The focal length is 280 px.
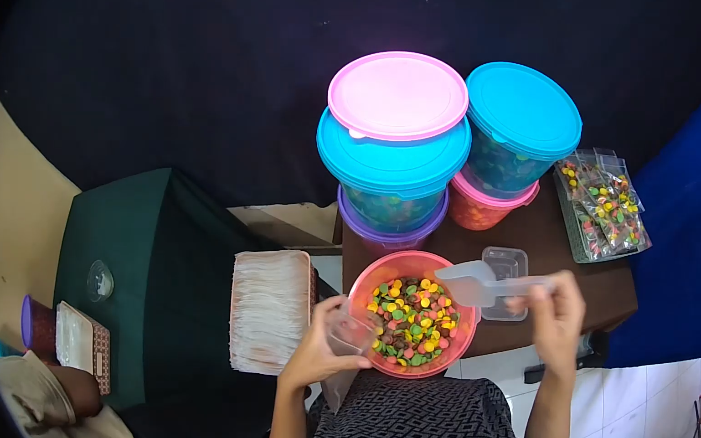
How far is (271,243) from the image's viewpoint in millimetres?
1222

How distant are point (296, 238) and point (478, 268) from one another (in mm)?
957

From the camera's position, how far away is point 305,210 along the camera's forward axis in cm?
95.8

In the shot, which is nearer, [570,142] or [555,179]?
[570,142]

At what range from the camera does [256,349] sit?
60.3 centimetres

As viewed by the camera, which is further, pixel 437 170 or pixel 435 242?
pixel 435 242

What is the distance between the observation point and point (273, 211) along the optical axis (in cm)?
96.6

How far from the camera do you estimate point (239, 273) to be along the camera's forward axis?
687mm

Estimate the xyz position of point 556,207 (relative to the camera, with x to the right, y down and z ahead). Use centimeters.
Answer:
(55.8, -3.0, 61.4)

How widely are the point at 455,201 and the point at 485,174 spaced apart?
0.183 m

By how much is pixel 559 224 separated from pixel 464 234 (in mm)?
284

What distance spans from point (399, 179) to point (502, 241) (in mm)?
443

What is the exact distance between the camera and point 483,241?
0.633m

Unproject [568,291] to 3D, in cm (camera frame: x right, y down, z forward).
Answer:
(19.2, 6.7, 18.9)

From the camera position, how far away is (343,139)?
0.362 metres

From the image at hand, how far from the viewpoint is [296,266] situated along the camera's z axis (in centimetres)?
67.8

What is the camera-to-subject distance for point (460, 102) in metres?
0.352

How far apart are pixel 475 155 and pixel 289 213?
2.300 ft

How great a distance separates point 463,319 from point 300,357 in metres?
0.311

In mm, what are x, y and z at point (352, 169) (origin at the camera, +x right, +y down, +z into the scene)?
(2, -61, 346)
